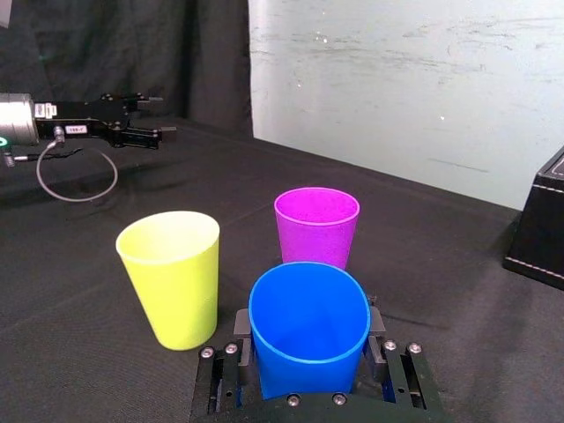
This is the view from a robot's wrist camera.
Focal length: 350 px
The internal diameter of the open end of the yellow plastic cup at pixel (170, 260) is 0.060 m.
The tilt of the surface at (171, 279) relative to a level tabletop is 83°.
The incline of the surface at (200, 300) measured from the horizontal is 83°.
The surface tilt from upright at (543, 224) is 1°.
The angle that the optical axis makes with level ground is 27°.
